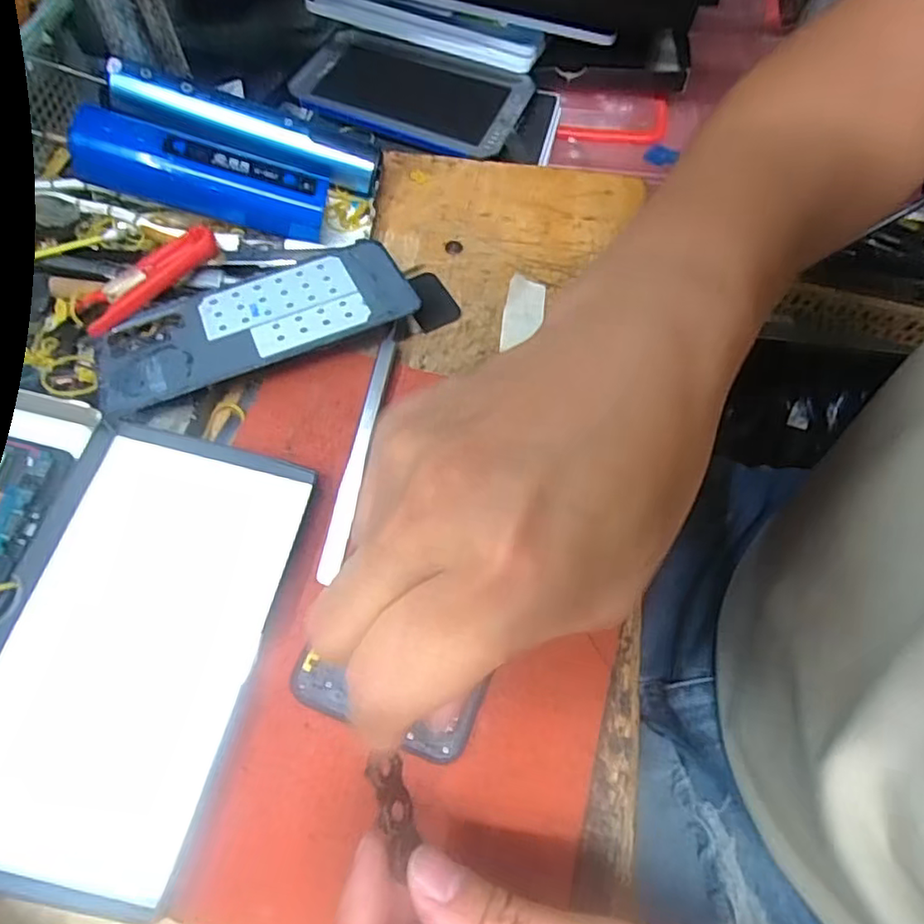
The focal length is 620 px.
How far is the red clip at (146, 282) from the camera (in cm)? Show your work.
Opposite edges: (86, 326), (216, 239)
Real size ≈ 8.3 cm
Size in the image = √((216 − 86)² + (326 − 239)²) = 156 px
Depth = focal length × real size / size in the image = 620 × 8.3 / 156 = 33.0 cm
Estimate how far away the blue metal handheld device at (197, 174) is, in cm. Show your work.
Opposite edges: (68, 136), (323, 220)
Real size ≈ 15.1 cm
Size in the image = √((323 − 68)² + (220 − 136)²) = 268 px
Depth = focal length × real size / size in the image = 620 × 15.1 / 268 = 34.9 cm
